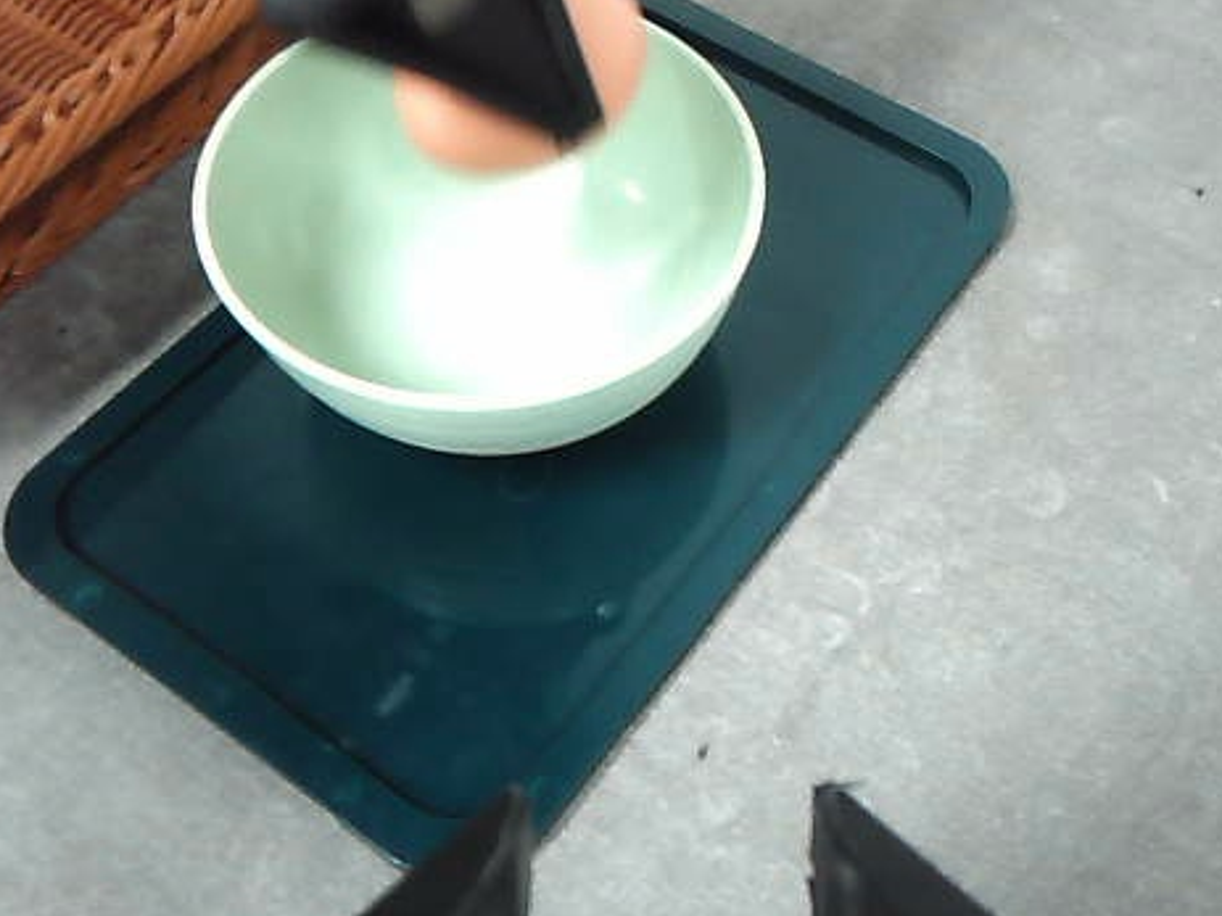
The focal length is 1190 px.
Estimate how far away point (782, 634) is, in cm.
30.0
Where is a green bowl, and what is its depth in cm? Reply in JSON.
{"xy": [468, 312], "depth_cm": 32.7}
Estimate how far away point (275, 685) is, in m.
0.28
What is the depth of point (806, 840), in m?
0.28
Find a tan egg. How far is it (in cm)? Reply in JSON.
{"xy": [463, 133], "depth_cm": 23.9}
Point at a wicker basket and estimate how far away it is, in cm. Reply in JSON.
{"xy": [98, 62], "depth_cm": 29.6}
